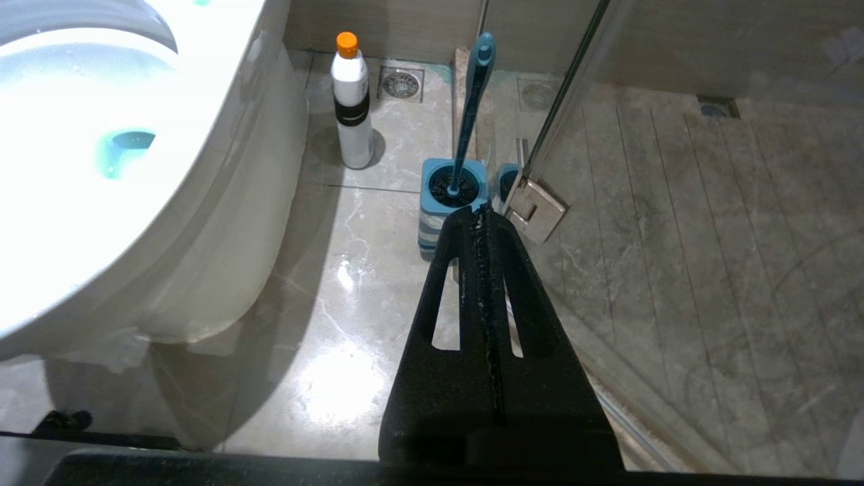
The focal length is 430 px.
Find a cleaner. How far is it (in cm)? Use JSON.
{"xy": [349, 73], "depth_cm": 65.2}
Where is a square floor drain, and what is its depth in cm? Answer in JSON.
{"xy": [400, 82], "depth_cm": 94.8}
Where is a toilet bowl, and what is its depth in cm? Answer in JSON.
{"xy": [166, 204], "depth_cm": 34.7}
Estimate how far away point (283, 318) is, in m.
0.708
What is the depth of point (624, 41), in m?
0.297
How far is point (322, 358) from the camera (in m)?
0.685
